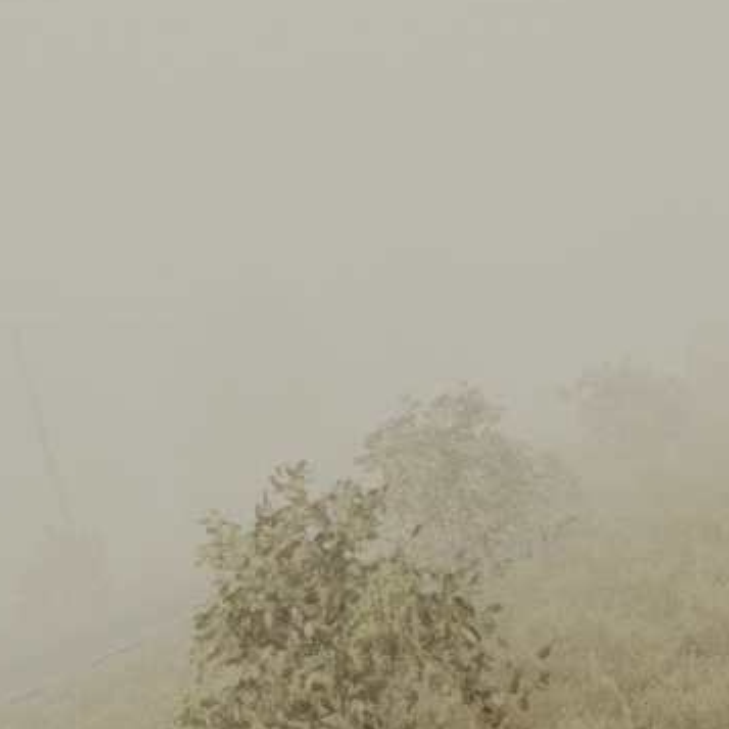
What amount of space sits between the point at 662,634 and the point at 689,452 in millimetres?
9973

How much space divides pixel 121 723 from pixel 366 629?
757cm

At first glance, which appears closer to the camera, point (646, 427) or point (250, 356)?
point (646, 427)

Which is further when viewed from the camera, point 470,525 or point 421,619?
point 470,525

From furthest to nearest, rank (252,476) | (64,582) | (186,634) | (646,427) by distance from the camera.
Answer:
1. (252,476)
2. (64,582)
3. (646,427)
4. (186,634)

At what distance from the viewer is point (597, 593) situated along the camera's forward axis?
8374 millimetres

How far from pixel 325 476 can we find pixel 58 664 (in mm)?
20911

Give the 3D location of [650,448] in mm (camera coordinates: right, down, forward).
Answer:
(8375, 2475, 18152)

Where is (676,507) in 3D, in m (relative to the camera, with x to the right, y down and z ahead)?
(5.08, 2.33, 10.02)

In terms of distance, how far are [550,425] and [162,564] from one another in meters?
24.4

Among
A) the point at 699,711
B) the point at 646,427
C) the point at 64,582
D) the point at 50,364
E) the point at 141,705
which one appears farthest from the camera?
the point at 50,364

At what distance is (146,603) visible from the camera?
2119 centimetres

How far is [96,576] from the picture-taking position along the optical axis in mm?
26852

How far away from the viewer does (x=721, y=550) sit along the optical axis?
25.9 feet

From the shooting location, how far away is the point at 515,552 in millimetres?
13628

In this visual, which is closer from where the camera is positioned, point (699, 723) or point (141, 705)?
point (699, 723)

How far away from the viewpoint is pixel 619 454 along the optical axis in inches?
750

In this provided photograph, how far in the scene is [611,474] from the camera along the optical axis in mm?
15623
